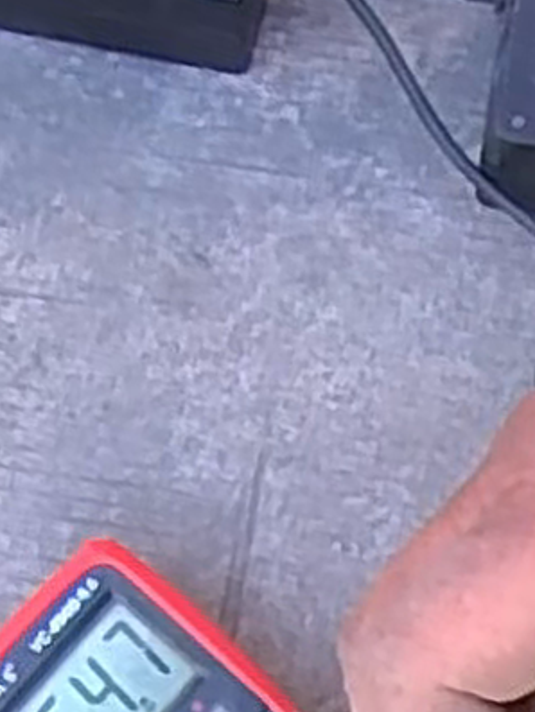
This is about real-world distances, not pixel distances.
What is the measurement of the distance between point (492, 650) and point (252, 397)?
307 mm

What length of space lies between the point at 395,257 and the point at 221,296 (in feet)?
0.223

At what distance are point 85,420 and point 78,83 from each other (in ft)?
0.458

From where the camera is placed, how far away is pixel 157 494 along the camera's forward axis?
0.499m

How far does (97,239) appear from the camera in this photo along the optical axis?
0.531 meters

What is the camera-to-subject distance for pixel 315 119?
547mm

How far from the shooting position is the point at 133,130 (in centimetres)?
54.7

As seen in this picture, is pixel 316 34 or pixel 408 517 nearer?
pixel 408 517

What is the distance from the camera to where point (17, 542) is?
0.492 metres

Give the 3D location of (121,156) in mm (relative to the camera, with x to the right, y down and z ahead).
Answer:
(-57, -77, 542)

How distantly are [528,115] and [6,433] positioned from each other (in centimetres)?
21.8

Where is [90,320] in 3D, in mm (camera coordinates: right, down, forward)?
(-66, -13, 520)

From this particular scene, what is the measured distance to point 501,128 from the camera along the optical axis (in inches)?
19.04

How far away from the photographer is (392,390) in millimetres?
510

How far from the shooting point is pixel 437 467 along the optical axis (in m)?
0.501

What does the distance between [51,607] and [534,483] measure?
24.8cm

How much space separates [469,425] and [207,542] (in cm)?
10.4

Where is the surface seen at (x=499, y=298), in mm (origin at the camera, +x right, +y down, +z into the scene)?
(87, -22, 521)

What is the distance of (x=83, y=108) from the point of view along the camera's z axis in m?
0.549
